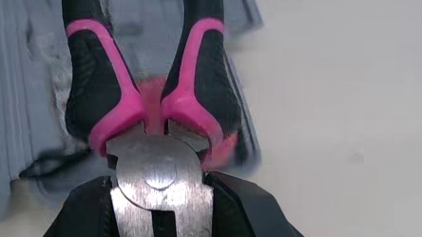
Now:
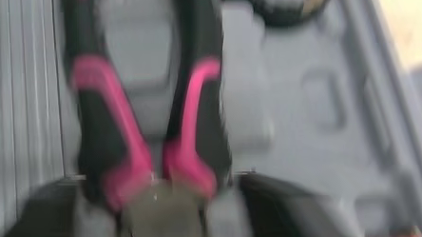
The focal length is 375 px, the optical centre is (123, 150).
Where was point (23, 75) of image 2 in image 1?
out of view
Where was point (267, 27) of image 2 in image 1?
out of view
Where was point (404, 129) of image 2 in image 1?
hidden
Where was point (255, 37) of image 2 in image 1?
out of view
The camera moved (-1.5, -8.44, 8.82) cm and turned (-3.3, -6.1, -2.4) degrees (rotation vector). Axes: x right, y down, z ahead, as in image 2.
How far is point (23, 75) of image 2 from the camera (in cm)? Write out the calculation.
Same point in image 1: out of view, so can't triangulate
Depth by eye ≈ 14.1 cm
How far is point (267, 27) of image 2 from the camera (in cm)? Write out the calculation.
Same point in image 1: out of view, so can't triangulate
Depth by eye ≈ 15.0 cm
